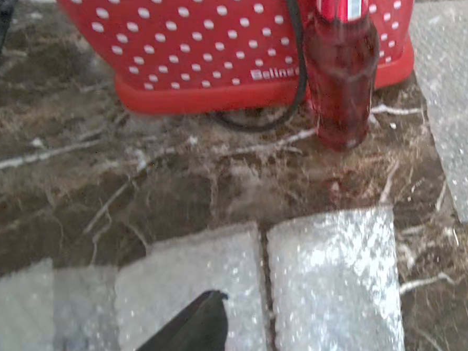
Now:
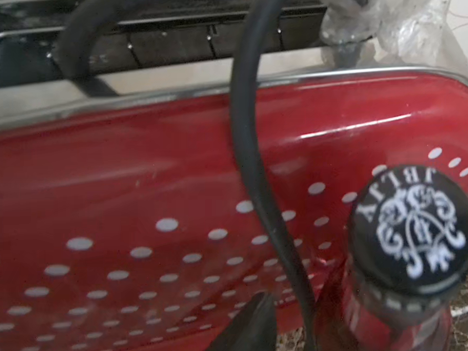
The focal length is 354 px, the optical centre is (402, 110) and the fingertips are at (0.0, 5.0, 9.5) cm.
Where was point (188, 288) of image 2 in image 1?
[231, 27]
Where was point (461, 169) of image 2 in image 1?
out of view
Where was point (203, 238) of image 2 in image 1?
out of view
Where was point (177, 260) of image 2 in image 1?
out of view
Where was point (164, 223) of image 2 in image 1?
out of view
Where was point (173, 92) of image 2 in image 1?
out of view
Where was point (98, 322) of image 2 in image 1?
[178, 44]
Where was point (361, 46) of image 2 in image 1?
out of view
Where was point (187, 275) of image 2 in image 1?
[232, 12]
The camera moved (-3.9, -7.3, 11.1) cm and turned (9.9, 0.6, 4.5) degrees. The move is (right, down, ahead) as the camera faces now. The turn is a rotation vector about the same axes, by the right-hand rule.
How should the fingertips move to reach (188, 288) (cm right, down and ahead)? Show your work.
In image 1: (231, 27)
Lens distortion: small, but non-square pixels can throw off triangulation
Estimated depth ≈ 14.9 cm
Right of the camera ≈ -9.0 cm
Down from the camera ≈ 7.0 cm
Offset = (right, down, depth) − fingertips = (-9.0, 7.0, 14.9) − (0.0, 5.0, 9.5) = (-9.0, 2.0, 5.4) cm
Would closing now pinch that exact spot? no
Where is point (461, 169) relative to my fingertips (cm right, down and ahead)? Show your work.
In image 1: out of view, so can't triangulate
Estimated depth ≈ 16.5 cm
Right of the camera ≈ 2.7 cm
Down from the camera ≈ 2.6 cm
Offset = (right, down, depth) − fingertips = (2.7, 2.6, 16.5) − (0.0, 5.0, 9.5) = (2.7, -2.4, 7.0) cm
Would closing now pinch that exact spot? no
